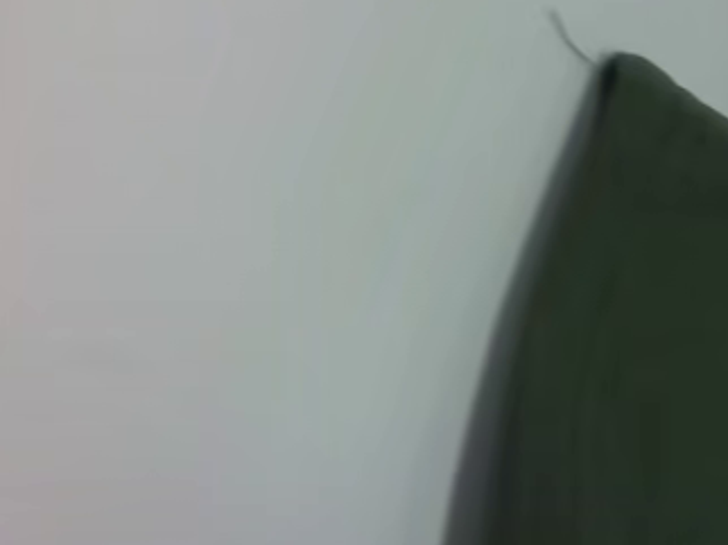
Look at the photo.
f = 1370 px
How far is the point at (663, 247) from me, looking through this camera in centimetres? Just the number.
23.8
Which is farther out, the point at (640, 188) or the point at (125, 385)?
point at (640, 188)
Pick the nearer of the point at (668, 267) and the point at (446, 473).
point at (446, 473)
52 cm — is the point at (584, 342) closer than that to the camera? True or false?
True
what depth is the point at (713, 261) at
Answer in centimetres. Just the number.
24.5
